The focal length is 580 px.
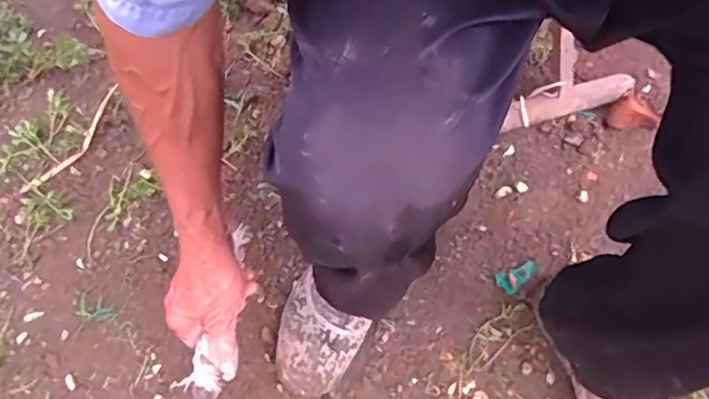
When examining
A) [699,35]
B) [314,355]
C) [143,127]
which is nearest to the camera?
[699,35]

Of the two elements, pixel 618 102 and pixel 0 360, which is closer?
pixel 0 360

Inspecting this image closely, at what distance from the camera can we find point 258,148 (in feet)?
2.598

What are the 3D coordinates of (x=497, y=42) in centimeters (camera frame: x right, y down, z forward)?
(8.2, -9.0, 33.6)

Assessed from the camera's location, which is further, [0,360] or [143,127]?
[0,360]

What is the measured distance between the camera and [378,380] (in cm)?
67.9

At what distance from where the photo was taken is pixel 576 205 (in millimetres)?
761

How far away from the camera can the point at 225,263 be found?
0.529m

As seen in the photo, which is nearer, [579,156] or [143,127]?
[143,127]

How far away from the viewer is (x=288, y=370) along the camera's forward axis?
2.134 ft

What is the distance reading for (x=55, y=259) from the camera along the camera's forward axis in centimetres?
74.6

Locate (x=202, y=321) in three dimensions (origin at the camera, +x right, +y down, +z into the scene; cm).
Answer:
(-14.1, 11.4, 54.4)

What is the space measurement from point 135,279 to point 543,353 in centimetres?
50.3

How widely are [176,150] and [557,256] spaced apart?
497 mm

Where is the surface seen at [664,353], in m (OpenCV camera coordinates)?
(0.230, 0.114, 0.432)

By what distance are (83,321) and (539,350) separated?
1.794ft

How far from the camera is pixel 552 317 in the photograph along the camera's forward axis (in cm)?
59.2

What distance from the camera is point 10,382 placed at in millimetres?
686

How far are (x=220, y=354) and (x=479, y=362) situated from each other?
0.996 ft

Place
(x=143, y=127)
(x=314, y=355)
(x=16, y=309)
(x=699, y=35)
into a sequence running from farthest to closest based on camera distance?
(x=16, y=309)
(x=314, y=355)
(x=143, y=127)
(x=699, y=35)

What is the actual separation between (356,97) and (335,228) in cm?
6.4

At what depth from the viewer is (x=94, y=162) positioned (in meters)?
0.795

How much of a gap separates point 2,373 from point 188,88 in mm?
487
